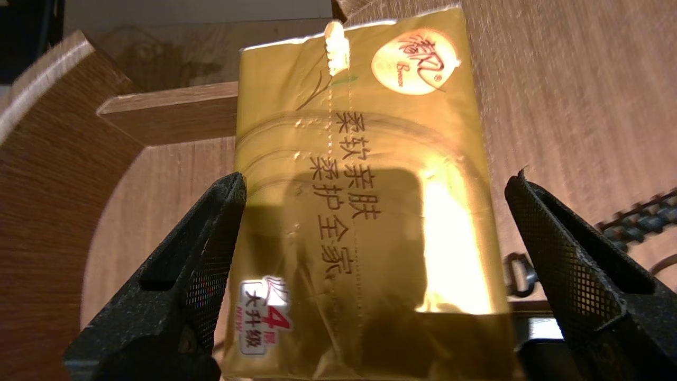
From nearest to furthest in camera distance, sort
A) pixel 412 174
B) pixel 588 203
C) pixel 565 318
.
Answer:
pixel 565 318 < pixel 412 174 < pixel 588 203

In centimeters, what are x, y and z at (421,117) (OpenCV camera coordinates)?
(2.8, -2.5, 11.5)

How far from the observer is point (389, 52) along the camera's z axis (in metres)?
0.125

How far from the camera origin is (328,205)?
11.1 cm

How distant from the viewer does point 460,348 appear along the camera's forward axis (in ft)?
0.314

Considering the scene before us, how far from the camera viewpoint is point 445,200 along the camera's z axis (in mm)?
108

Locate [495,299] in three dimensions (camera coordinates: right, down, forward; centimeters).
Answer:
(4.5, 3.1, 9.9)

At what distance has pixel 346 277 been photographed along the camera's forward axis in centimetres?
10.4

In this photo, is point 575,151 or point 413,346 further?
point 575,151

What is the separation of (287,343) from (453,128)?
8.7cm

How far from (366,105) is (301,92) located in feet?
0.085

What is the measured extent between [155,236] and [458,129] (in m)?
0.272

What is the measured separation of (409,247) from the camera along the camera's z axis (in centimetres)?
10.5

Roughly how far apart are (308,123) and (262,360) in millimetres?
79

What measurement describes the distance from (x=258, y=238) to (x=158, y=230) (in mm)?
222

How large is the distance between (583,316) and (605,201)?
0.138 m

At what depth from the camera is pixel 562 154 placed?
7.37 inches

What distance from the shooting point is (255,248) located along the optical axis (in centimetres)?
11.2

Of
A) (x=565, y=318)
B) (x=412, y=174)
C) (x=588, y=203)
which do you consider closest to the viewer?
(x=565, y=318)

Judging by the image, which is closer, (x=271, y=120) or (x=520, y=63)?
(x=271, y=120)

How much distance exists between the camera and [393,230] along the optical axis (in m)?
0.107

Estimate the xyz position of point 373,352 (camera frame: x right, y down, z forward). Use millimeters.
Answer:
(10, 47, 99)

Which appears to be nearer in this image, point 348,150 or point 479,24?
point 348,150
